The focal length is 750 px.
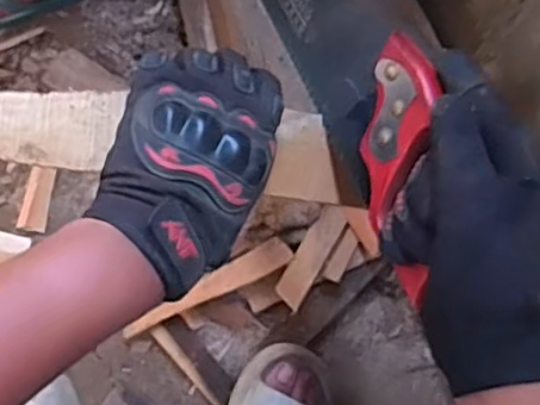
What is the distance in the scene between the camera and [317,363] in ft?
2.731

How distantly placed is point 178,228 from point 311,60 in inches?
7.74

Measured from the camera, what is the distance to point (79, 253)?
1.277ft

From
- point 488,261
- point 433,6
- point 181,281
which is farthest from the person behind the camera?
point 433,6

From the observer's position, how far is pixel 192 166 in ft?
1.391

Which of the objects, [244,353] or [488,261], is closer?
[488,261]

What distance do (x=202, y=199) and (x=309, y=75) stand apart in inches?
6.59

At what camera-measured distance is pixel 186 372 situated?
2.871 feet

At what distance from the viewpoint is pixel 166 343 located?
2.877 ft

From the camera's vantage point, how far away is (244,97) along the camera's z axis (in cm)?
45.4

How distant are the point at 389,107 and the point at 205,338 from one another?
522 mm

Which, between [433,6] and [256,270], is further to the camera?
[433,6]

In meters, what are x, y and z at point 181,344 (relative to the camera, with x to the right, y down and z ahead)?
(-0.103, 0.166, 0.882)

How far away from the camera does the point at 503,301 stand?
372 mm

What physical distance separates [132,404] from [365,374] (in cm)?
27.7

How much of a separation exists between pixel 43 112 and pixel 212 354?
53.4 cm

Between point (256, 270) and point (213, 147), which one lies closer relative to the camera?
point (213, 147)

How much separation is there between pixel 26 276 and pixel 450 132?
0.227 meters

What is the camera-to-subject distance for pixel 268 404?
0.784 metres

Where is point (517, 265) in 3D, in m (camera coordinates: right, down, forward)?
(0.123, 0.031, 0.373)

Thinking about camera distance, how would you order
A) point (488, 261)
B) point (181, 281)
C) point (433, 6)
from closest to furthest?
1. point (488, 261)
2. point (181, 281)
3. point (433, 6)

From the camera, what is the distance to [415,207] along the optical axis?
16.16 inches

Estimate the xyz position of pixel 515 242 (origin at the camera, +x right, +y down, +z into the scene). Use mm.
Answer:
(123, 20, 375)
